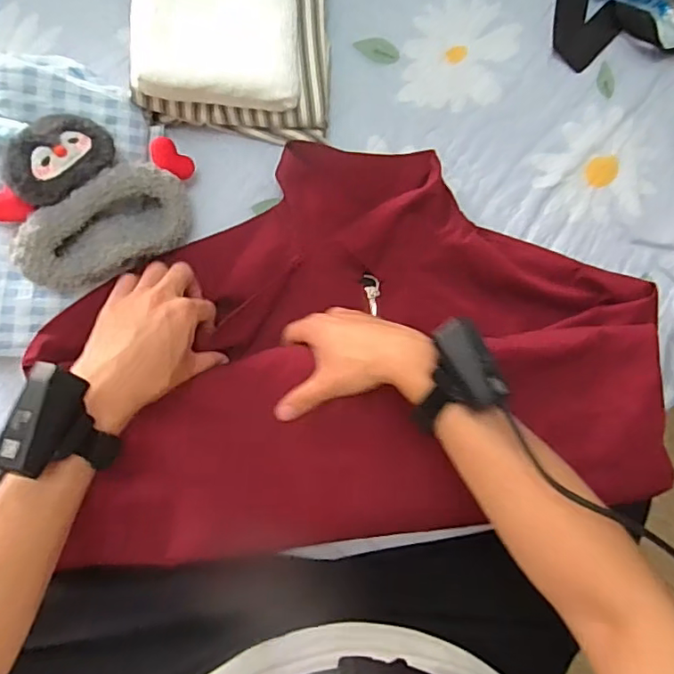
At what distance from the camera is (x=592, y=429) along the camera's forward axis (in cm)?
56.4

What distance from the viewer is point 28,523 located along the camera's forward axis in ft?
1.209

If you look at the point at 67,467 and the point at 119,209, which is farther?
the point at 119,209

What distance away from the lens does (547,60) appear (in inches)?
24.58

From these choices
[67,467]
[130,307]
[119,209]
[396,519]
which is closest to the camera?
[67,467]

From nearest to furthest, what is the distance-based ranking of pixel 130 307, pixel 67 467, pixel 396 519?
pixel 67 467
pixel 130 307
pixel 396 519

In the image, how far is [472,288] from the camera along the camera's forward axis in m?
0.575

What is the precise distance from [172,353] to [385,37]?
1.441ft

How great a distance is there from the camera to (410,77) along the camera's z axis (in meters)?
0.618

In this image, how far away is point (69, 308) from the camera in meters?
0.517

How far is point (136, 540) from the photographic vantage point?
0.522 metres

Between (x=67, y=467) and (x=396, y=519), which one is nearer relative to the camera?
(x=67, y=467)

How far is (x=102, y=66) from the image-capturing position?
1.940 ft

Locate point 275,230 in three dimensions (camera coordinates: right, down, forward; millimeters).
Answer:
(-61, -111, 563)

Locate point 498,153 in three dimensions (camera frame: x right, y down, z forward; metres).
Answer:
(0.190, -0.216, 0.622)

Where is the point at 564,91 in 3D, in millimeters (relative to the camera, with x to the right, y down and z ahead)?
(274, -297, 629)

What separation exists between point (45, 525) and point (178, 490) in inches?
6.85

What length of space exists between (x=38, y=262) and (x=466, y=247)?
0.398 metres

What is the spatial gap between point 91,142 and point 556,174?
0.496 meters

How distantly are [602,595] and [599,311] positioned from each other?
0.325 m

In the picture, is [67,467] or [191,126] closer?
[67,467]

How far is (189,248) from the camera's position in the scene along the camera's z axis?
0.580 metres

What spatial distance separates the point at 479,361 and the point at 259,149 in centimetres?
35.8
